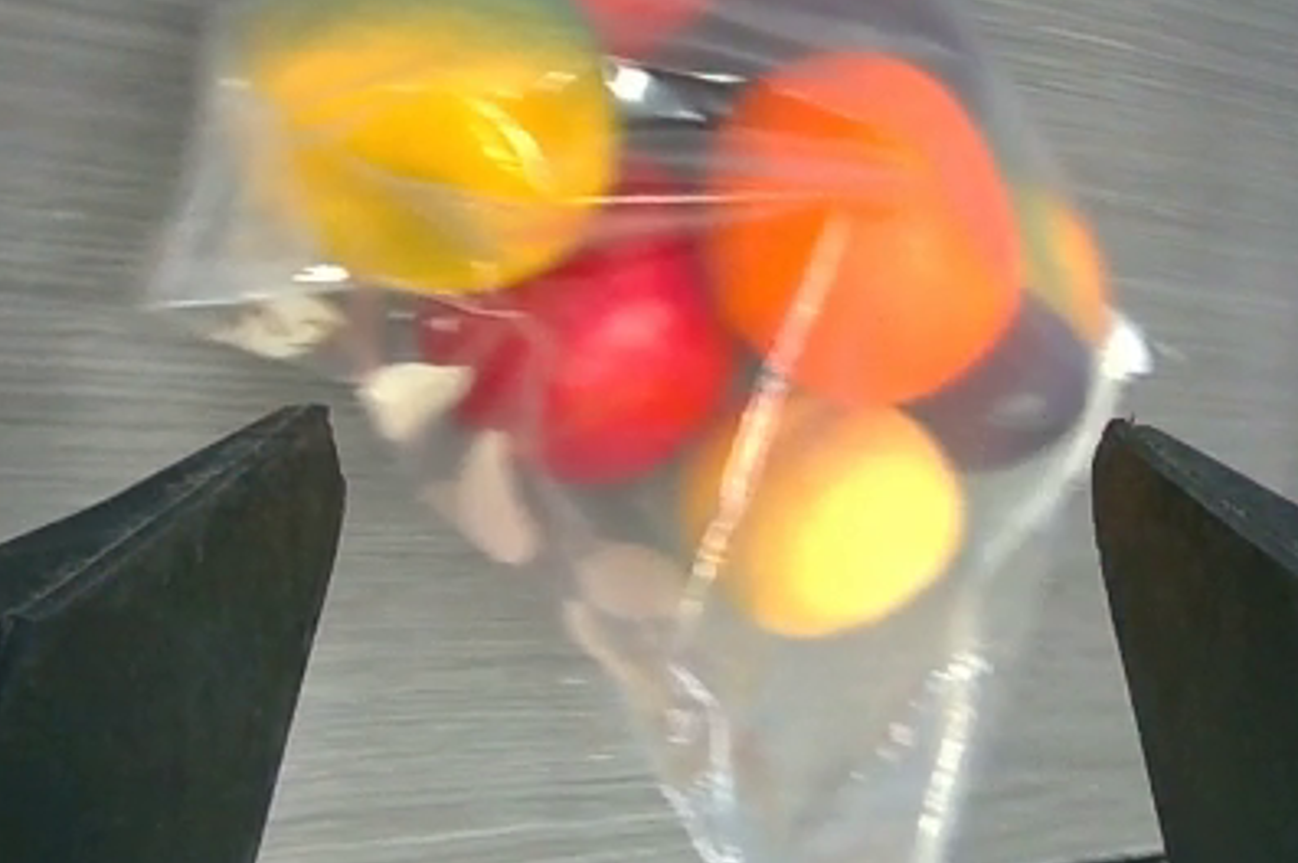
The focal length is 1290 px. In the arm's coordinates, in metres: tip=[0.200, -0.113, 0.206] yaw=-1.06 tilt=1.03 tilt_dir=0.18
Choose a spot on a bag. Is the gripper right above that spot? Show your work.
Bag: at (613, 148)
Going straight down, the gripper lands at: (414, 405)
Offset right in the image ≈ 0.030 m
Offset up in the image ≈ 0.051 m
Image right, in the arm's axes = (cos(yaw), sin(yaw)) = (cos(-1.06), sin(-1.06)) = (0.489, -0.872)
Image up, in the arm's axes = (-sin(yaw), cos(yaw)) = (0.872, 0.489)
Move = offset right × image right + offset up × image up = 0.030 × (0.489, -0.872) + 0.051 × (0.872, 0.489) = (0.059, -0.001) m
New position = tip + move = (0.200, -0.113) + (0.059, -0.001) = (0.259, -0.114) m
Distance to move = √(0.059² + (-0.001)²) = 0.059 m
Lined up (within 0.02 m)? 0.059 ≥ 0.02, so no
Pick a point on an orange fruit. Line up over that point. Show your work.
Orange fruit: at (838, 524)
Going straight down, the gripper lands at: (414, 405)
Offset right in the image ≈ 0.090 m
Offset up in the image ≈ -0.026 m
Image right, in the arm's axes = (cos(yaw), sin(yaw)) = (cos(-1.06), sin(-1.06)) = (0.489, -0.872)
Image up, in the arm's axes = (-sin(yaw), cos(yaw)) = (0.872, 0.489)
Move = offset right × image right + offset up × image up = 0.090 × (0.489, -0.872) + (-0.026) × (0.872, 0.489) = (0.021, -0.091) m
New position = tip + move = (0.200, -0.113) + (0.021, -0.091) = (0.221, -0.204) m
Distance to move = √(0.021² + (-0.091)²) = 0.093 m
Lined up before the move (within 0.02 m)? 0.093 ≥ 0.02, so no
